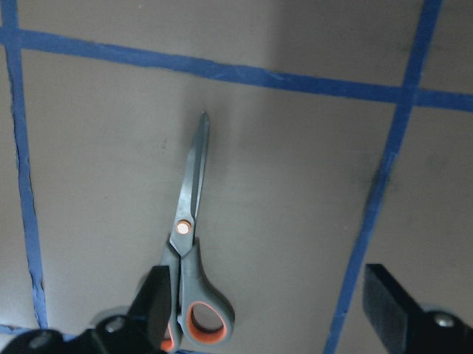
- How far is the handle at (197, 290) in front of your fingers, counting only the gripper's forward direction, in mm? Return JSON.
- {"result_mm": 91}
- In which direction and by how much should the end effector translate sideways to align with the handle at (197, 290), in mm? Return JSON. Use signs: + is left.
- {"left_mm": 48}
- What's the image-vertical offset of the handle at (197, 290) from the gripper's line in the wrist camera, in mm? Return JSON. Count down as positive.
- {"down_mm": 69}
